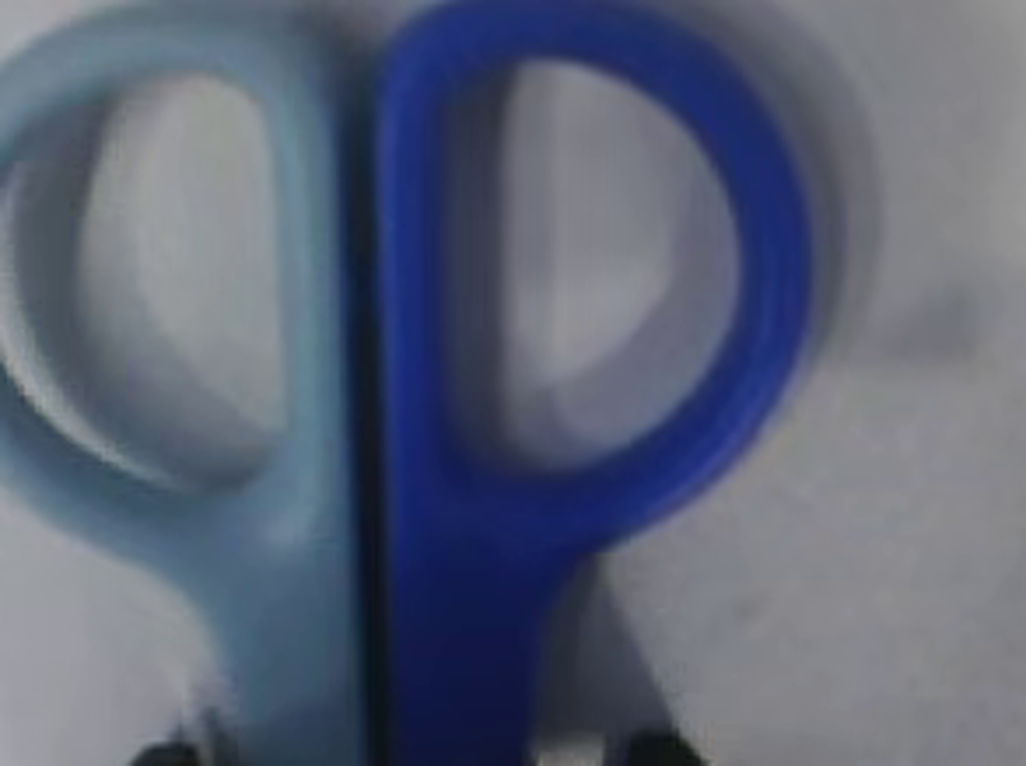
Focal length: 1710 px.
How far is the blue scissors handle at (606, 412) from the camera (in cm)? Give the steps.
Real span: about 2.3 cm
Edges: (383, 412), (765, 412)
Span in the image = 765 - 383 = 382 px
Distance = focal length * real span / span in the image = 1710 * 2.3 / 382 = 10.3 cm
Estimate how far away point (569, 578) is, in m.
0.11
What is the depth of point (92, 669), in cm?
11.8
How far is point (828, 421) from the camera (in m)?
0.11
